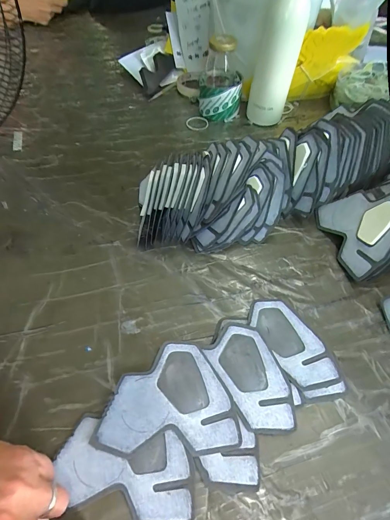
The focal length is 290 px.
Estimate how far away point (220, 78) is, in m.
0.503
